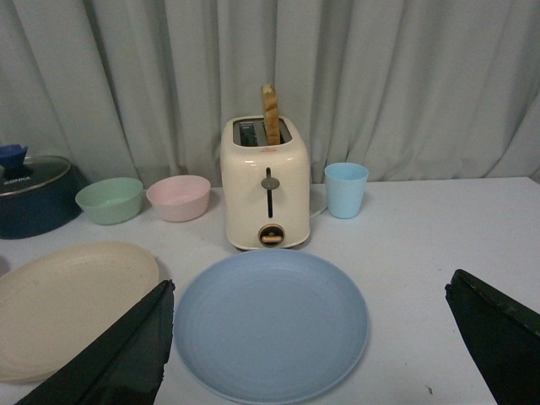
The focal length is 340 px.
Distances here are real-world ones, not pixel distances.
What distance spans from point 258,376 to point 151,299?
0.30 metres

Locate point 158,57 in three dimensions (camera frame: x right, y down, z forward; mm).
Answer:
(-191, -254, 570)

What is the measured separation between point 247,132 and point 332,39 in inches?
8.59

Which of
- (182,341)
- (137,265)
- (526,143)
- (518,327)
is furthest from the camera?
(526,143)

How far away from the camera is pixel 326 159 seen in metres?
0.70

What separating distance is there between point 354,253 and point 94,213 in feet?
1.50

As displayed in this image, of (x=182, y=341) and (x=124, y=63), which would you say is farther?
(x=124, y=63)

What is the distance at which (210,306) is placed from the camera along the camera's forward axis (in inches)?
16.88

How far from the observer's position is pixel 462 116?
648mm

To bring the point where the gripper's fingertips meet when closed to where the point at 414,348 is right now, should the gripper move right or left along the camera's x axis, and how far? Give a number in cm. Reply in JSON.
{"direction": "right", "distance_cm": 15.6}

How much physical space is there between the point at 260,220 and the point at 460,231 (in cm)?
35.8

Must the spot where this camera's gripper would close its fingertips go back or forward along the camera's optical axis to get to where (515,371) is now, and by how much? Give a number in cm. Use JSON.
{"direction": "back", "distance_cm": 2.6}

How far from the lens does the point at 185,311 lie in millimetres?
410

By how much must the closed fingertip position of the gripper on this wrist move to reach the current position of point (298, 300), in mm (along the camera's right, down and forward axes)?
(29, 100, 337)

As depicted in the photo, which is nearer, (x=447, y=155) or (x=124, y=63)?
(x=124, y=63)

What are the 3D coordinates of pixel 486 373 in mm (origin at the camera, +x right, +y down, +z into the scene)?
(55, 42, 84)

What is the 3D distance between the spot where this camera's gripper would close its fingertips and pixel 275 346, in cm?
31.0

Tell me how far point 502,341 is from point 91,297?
1.590 ft

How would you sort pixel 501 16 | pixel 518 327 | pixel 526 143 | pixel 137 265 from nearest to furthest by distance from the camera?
pixel 518 327
pixel 137 265
pixel 501 16
pixel 526 143

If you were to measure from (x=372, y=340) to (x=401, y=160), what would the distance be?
1.424ft

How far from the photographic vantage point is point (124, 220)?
0.62 metres

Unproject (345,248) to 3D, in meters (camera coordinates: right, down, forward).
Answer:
(0.122, 0.068, 0.545)

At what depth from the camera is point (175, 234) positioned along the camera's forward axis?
58.7 centimetres

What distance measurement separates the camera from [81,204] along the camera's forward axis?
0.59 meters

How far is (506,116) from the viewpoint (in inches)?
25.77

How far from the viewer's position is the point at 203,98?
604 mm

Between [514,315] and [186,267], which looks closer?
[514,315]
